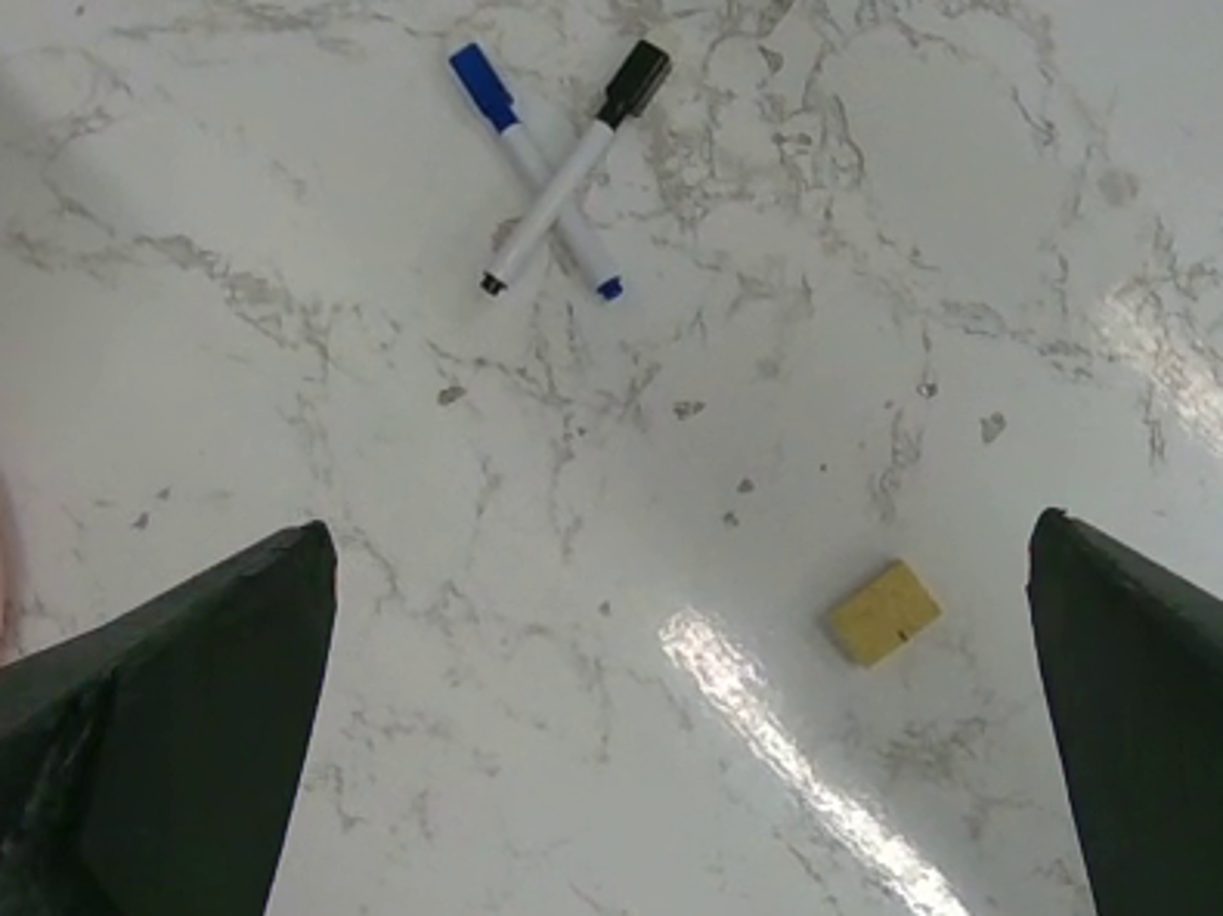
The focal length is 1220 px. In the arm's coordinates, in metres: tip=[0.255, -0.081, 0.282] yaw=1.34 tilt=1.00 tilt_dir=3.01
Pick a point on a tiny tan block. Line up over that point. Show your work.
Tiny tan block: pixel (896, 608)
Where the gripper would land: (808, 537)
Offset right in the image ≈ 0.029 m
Offset up in the image ≈ -0.024 m
Image right, in the arm's axes = (cos(yaw), sin(yaw)) = (cos(1.34), sin(1.34)) = (0.229, 0.973)
Image up, in the arm's axes = (-sin(yaw), cos(yaw)) = (-0.973, 0.229)
Move = offset right × image right + offset up × image up = 0.029 × (0.229, 0.973) + (-0.024) × (-0.973, 0.229) = (0.030, 0.023) m
New position = tip + move = (0.255, -0.081) + (0.030, 0.023) = (0.285, -0.058) m
Length of the move = √(0.030² + 0.023²) = 0.038 m
Lined up already (within 0.02 m)? 0.038 ≥ 0.02, so no
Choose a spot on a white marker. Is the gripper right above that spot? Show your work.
White marker: pixel (633, 82)
Where the gripper would land: (808, 537)
Offset right in the image ≈ -0.058 m
Offset up in the image ≈ 0.158 m
Image right, in the arm's axes = (cos(yaw), sin(yaw)) = (cos(1.34), sin(1.34)) = (0.229, 0.973)
Image up, in the arm's axes = (-sin(yaw), cos(yaw)) = (-0.973, 0.229)
Move = offset right × image right + offset up × image up = -0.058 × (0.229, 0.973) + 0.158 × (-0.973, 0.229) = (-0.167, -0.020) m
New position = tip + move = (0.255, -0.081) + (-0.167, -0.020) = (0.088, -0.101) m
Length of the move = √((-0.167)² + (-0.020)²) = 0.168 m
Lined up (within 0.02 m)? 0.168 ≥ 0.02, so no
